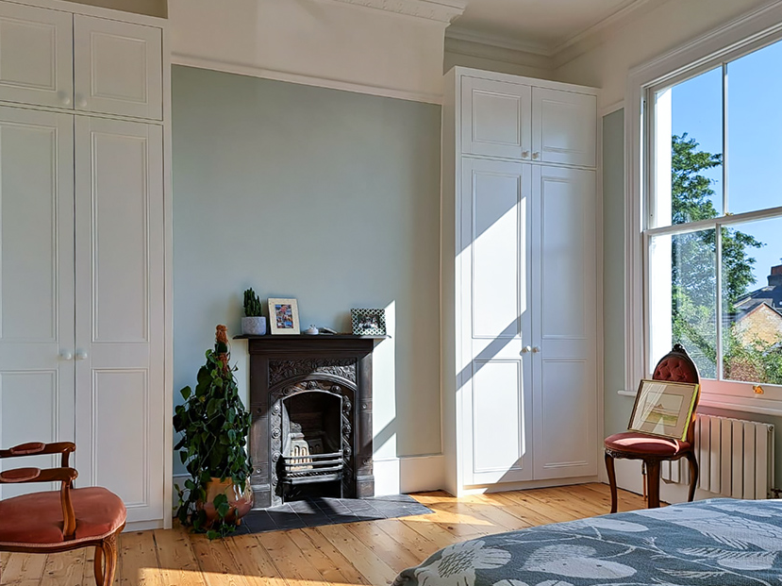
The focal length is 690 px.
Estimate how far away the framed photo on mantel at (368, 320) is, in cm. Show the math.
Opposite edges: (351, 322), (386, 322)
Actual size ≈ 22.9 cm
Apparent size = 386 − 351 = 35 px
Distance from the camera = focal length × actual size / apparent size = 690 × 22.9 / 35 = 451.5 cm
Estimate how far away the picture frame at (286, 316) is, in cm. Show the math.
Opposite edges: (284, 297), (284, 334)
Actual size ≈ 22.9 cm
Apparent size = 334 − 297 = 37 px
Distance from the camera = focal length × actual size / apparent size = 690 × 22.9 / 37 = 427.1 cm
